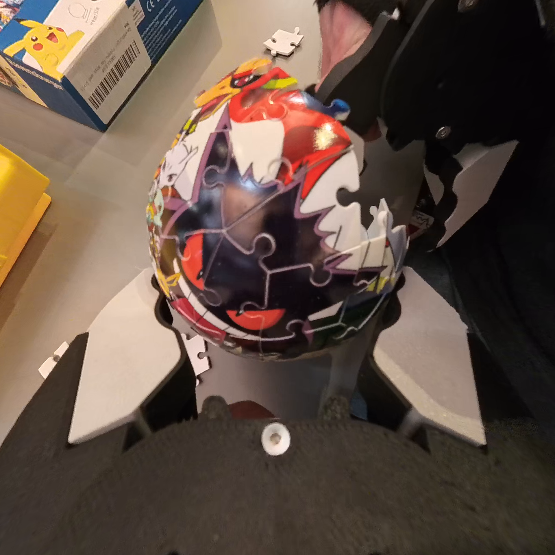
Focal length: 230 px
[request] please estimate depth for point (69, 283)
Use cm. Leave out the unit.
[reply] 18.5
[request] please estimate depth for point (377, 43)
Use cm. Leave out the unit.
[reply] 8.4
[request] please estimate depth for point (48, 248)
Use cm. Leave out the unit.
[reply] 18.9
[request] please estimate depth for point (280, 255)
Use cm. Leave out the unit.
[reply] 6.5
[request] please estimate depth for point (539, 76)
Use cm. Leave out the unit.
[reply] 9.1
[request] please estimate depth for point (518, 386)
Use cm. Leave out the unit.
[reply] 18.2
